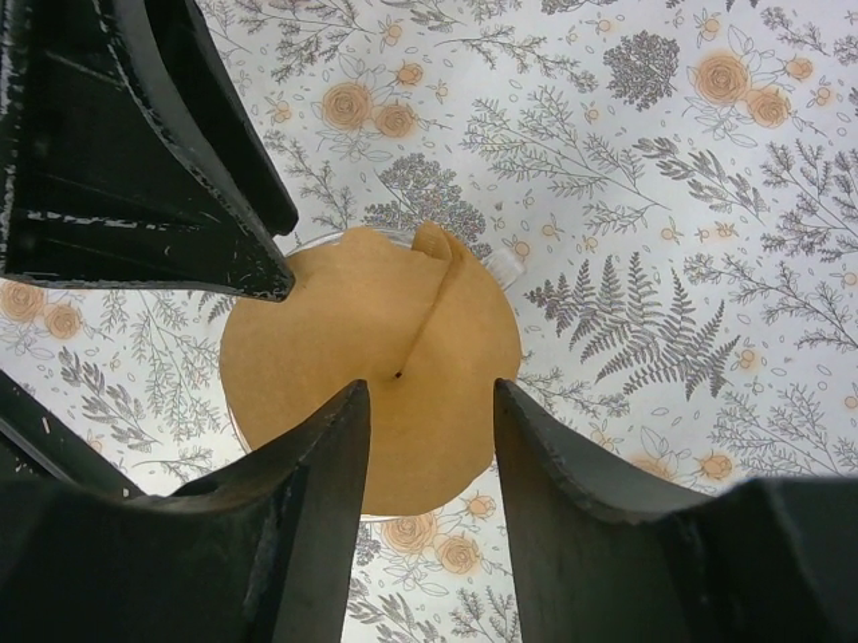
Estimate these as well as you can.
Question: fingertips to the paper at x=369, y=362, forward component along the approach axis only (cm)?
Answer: About 3.2 centimeters along the axis.

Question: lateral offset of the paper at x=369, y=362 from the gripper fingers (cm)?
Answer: Around 2.2 centimeters to the left.

